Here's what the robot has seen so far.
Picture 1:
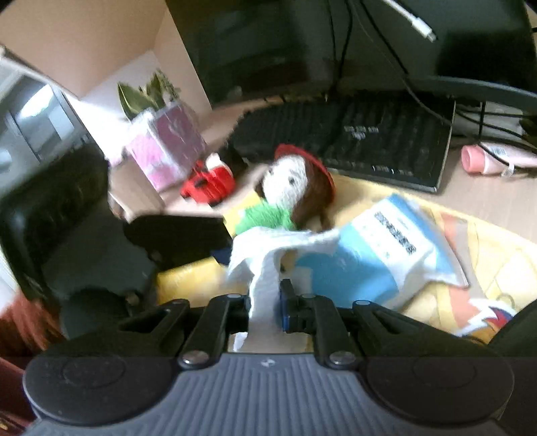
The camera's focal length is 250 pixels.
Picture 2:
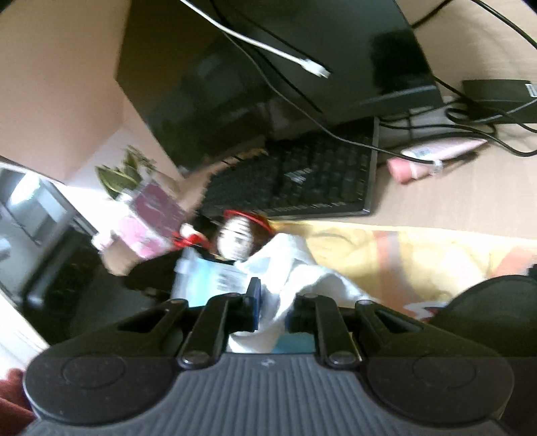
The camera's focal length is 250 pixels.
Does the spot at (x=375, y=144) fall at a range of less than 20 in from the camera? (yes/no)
yes
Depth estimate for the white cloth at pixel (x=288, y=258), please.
5.2 in
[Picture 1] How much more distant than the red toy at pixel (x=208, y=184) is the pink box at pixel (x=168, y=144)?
4.9 in
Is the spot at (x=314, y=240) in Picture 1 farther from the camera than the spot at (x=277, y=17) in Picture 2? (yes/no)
no
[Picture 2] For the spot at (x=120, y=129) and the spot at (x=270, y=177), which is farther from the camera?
the spot at (x=120, y=129)
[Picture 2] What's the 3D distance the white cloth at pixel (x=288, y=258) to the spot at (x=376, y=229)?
5.4 in
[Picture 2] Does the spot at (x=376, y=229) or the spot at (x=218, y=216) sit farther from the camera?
the spot at (x=218, y=216)
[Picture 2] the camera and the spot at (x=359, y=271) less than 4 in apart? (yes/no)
no
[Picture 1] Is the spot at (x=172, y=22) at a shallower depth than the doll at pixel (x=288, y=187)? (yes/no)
no
